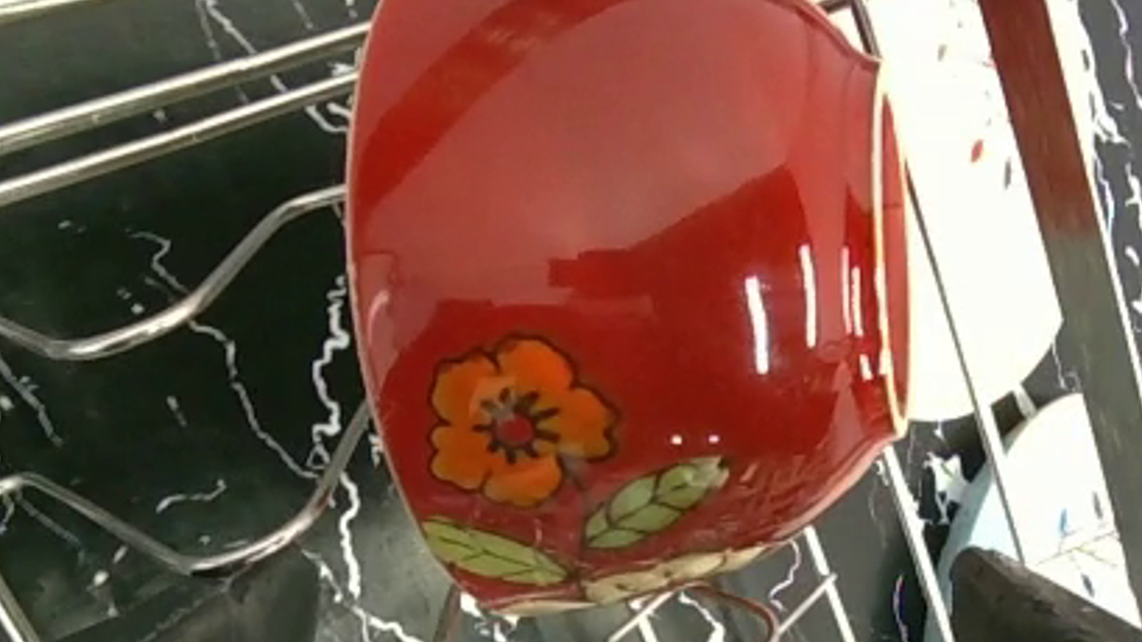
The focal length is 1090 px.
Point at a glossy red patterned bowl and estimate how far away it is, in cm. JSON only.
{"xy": [632, 252], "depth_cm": 14.0}
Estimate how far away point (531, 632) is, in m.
0.263
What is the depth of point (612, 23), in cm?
14.8
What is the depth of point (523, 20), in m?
0.148
